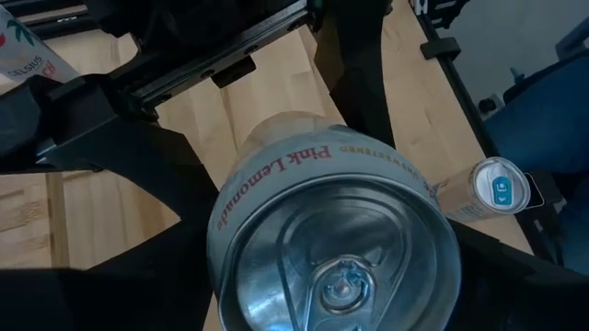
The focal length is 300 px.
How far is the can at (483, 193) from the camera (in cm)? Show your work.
Physical size ≈ 4.8 cm
Edges: (471, 167), (494, 216)
Apparent size = √((494 - 471)² + (216 - 167)²) = 54 px
Distance = focal length × physical size / apparent size = 300 × 4.8 / 54 = 26.7 cm
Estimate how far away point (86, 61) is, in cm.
45.1
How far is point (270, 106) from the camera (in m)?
0.437
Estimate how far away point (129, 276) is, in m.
0.054
